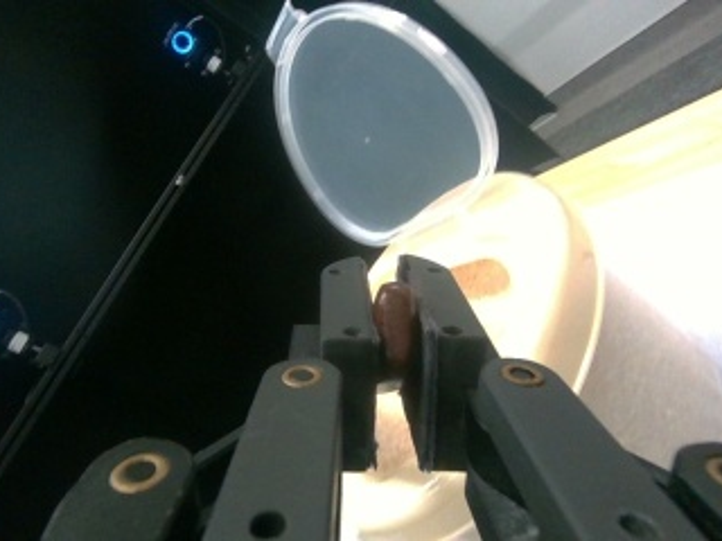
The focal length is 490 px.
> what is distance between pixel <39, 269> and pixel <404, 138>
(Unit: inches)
44.0 in
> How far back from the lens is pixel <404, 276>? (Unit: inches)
4.5 in
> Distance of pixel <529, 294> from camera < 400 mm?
yep
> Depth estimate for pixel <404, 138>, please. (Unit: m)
0.258 m
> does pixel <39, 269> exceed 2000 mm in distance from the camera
nope
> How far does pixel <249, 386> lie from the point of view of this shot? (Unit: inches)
50.1 in
